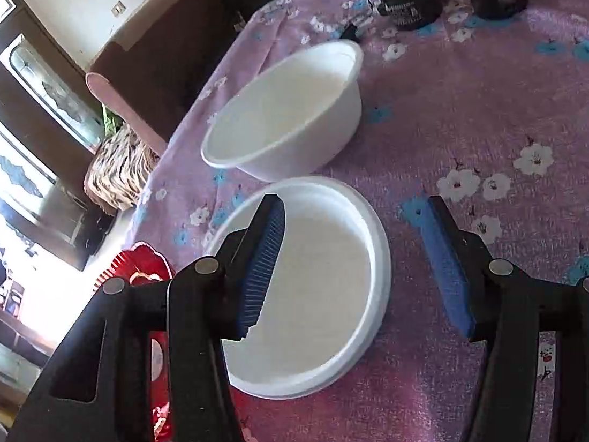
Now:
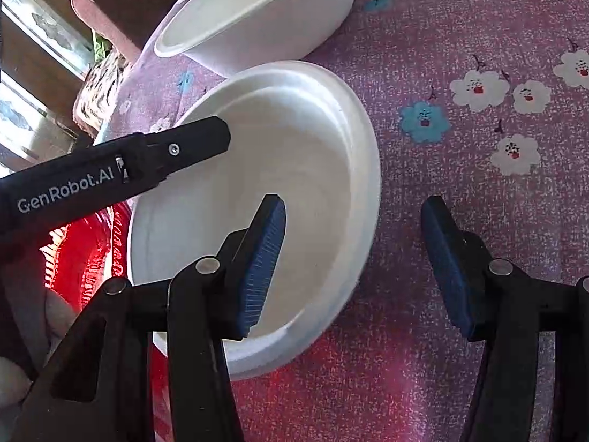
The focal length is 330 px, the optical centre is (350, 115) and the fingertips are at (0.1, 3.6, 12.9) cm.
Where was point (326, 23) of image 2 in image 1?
[342, 139]
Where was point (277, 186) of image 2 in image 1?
[306, 263]
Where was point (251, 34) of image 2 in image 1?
[286, 155]
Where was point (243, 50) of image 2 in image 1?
[278, 165]
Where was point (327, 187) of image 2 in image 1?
[348, 263]
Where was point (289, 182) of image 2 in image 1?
[322, 261]
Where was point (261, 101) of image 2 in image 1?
[293, 205]
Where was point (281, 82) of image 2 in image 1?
[308, 191]
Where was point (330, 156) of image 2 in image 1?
[348, 240]
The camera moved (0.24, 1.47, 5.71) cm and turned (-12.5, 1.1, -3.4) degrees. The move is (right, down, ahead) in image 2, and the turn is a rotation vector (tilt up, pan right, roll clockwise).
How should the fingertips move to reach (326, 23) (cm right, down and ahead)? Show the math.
Same point in image 1: (342, 139)
Lens distortion: small
Corrected for the turn = (342, 139) rotated by (12.5, -1.1, 3.4) degrees = (336, 66)
Shift in y = 66 - 23 = 43 px
Pixels from centre = 66 - 115 = -49 px
Depth = (focal length × move down - pixels from centre × move ahead) / shift = (330 × 1.47 - (-49) × 5.71) / 43 = (485.1 - (-279.79)) / 43 = 764.89 / 43 = 17.8 cm
Right of the camera = (x - centre x) × depth / focal length = (326 - 350) × 17.8 / 330 = -1.3 cm
Down from the camera = (y - centre y) × depth / focal length = (23 - 115) × 17.8 / 330 = -5.0 cm
From the fingertips = (right, down, depth) - fingertips = (-1.3, -5.0, 17.8) - (0.1, 3.6, 12.9) = (-1.4, -8.6, 4.9) cm
Between the fingers? no
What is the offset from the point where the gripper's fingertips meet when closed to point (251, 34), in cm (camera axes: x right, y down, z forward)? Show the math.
Same point in image 1: (286, 155)
Lens distortion: too large to triangulate
Depth by eye ≈ 14.9 cm
Right of the camera ≈ -4.8 cm
Down from the camera ≈ -3.9 cm
From the fingertips = (right, down, depth) - fingertips = (-4.8, -3.9, 14.9) - (0.1, 3.6, 12.9) = (-4.9, -7.5, 2.0) cm
Between the fingers? no
